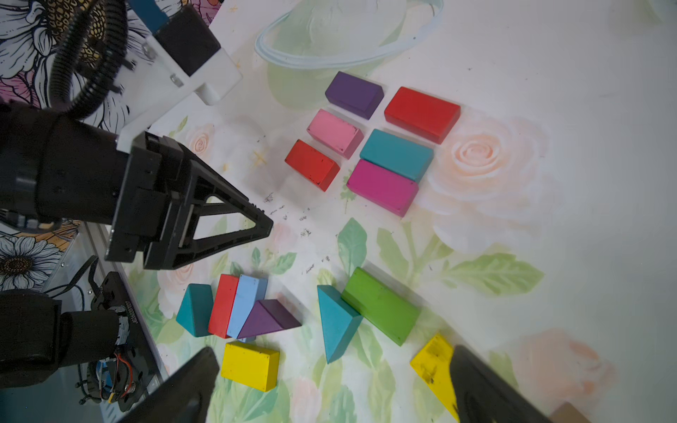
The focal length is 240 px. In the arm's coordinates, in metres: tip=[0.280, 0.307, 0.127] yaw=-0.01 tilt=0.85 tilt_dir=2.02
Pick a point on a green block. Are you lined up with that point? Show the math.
Green block: at (381, 304)
Where the gripper would land if it went straight down: (392, 326)
Gap right in the image: about -0.008 m
Gap up in the image: about 0.015 m
Image right, in the arm's axes = (cos(yaw), sin(yaw)) = (cos(-0.01), sin(-0.01)) = (1.000, -0.010)
Image up, in the arm's axes = (-sin(yaw), cos(yaw)) = (0.010, 1.000)
Move = gap right * image right + gap up * image up = -0.008 * (1.000, -0.010) + 0.015 * (0.010, 1.000) = (-0.008, 0.015) m
New position = tip + move = (0.280, 0.307) + (-0.008, 0.015) = (0.272, 0.322) m
Length of the move = sqrt((-0.008)^2 + 0.015^2) = 0.017 m
Lined up (within 0.02 m)? 0.017 < 0.02, so yes
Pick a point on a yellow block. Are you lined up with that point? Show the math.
Yellow block: at (434, 366)
Where the gripper would land if it went straight down: (392, 326)
Gap right in the image: about 0.028 m
Gap up in the image: about -0.023 m
Image right, in the arm's axes = (cos(yaw), sin(yaw)) = (cos(-0.01), sin(-0.01)) = (1.000, -0.010)
Image up, in the arm's axes = (-sin(yaw), cos(yaw)) = (0.010, 1.000)
Move = gap right * image right + gap up * image up = 0.028 * (1.000, -0.010) + (-0.023) * (0.010, 1.000) = (0.028, -0.023) m
New position = tip + move = (0.280, 0.307) + (0.028, -0.023) = (0.308, 0.284) m
Length of the move = sqrt(0.028^2 + (-0.023)^2) = 0.036 m
Lined up (within 0.02 m)? 0.036 >= 0.02, so no
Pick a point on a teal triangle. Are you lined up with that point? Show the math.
Teal triangle: at (337, 322)
Where the gripper would land if it went straight down: (392, 326)
Gap right in the image: about -0.040 m
Gap up in the image: about 0.002 m
Image right, in the arm's axes = (cos(yaw), sin(yaw)) = (cos(-0.01), sin(-0.01)) = (1.000, -0.010)
Image up, in the arm's axes = (-sin(yaw), cos(yaw)) = (0.010, 1.000)
Move = gap right * image right + gap up * image up = -0.040 * (1.000, -0.010) + 0.002 * (0.010, 1.000) = (-0.040, 0.002) m
New position = tip + move = (0.280, 0.307) + (-0.040, 0.002) = (0.240, 0.309) m
Length of the move = sqrt((-0.040)^2 + 0.002^2) = 0.040 m
Lined up (within 0.02 m)? 0.040 >= 0.02, so no
